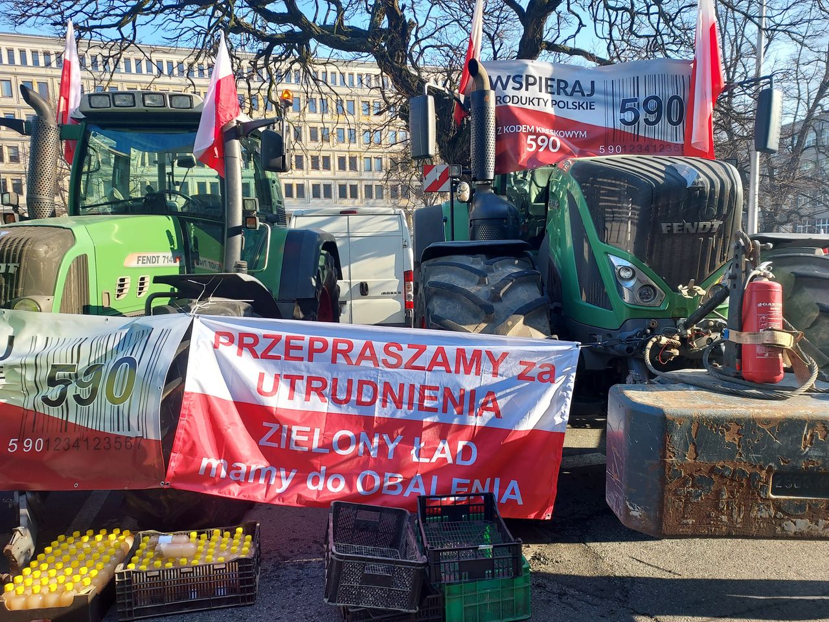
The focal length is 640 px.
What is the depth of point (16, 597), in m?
3.082
